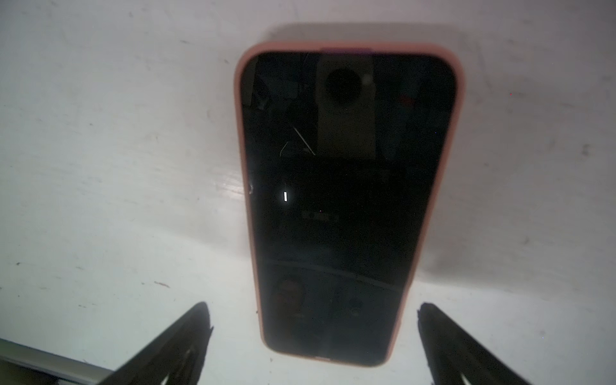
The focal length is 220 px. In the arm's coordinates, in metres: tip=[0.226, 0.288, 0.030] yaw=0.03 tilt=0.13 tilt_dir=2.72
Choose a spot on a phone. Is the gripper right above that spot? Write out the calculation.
Phone: pixel (347, 111)
Spot straight below the gripper: (315, 282)
Offset right in the image: about 0.010 m
Offset up in the image: about 0.078 m
Image right, in the arm's axes = (cos(yaw), sin(yaw)) = (cos(0.03), sin(0.03)) = (1.000, 0.030)
Image up, in the arm's axes = (-sin(yaw), cos(yaw)) = (-0.030, 1.000)
Move = offset right * image right + offset up * image up = 0.010 * (1.000, 0.030) + 0.078 * (-0.030, 1.000) = (0.008, 0.078) m
Target = tip + move = (0.226, 0.288) + (0.008, 0.078) = (0.234, 0.366) m
Length of the move = sqrt(0.008^2 + 0.078^2) = 0.078 m
Lined up (within 0.02 m)? 0.078 >= 0.02, so no
